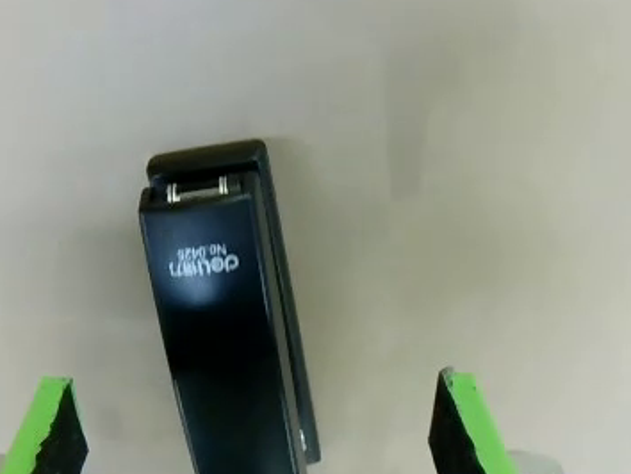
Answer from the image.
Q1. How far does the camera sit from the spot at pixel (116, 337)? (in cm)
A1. Its depth is about 20 centimeters.

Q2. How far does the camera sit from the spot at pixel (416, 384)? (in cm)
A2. Its depth is about 21 centimeters.

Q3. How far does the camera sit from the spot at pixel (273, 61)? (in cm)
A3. Its depth is about 16 centimeters.

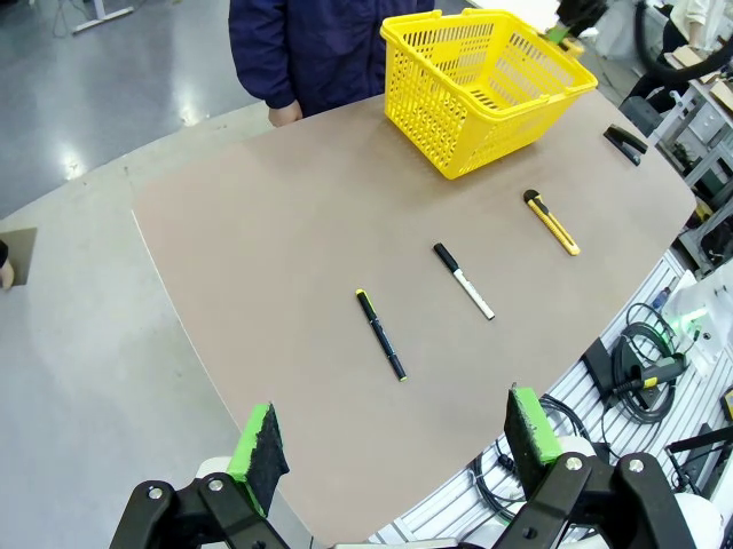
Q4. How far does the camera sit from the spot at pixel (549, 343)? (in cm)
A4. Its depth is about 58 centimeters.

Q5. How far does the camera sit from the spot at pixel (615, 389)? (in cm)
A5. Its depth is about 69 centimeters.

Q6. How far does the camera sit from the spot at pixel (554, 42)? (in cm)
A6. Its depth is about 51 centimeters.

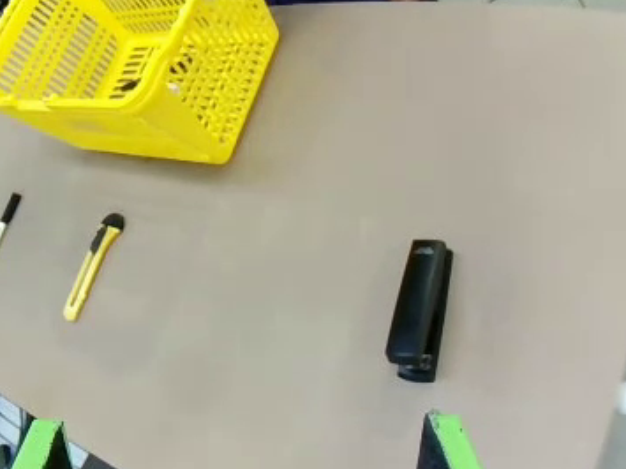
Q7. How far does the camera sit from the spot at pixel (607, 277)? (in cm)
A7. Its depth is about 50 centimeters.

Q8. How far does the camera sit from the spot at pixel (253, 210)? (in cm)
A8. Its depth is about 69 centimeters.

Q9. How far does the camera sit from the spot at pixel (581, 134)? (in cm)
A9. Its depth is about 56 centimeters.

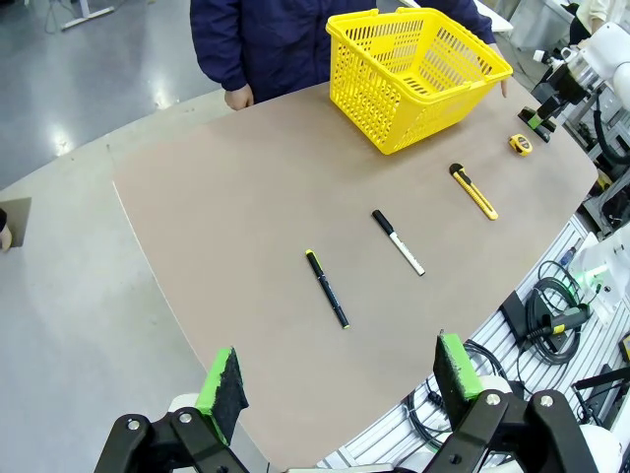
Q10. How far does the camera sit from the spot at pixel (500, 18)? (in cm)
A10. Its depth is about 130 centimeters.

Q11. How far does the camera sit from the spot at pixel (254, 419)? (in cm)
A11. Its depth is about 44 centimeters.

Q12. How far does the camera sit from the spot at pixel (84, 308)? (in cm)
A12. Its depth is about 123 centimeters.

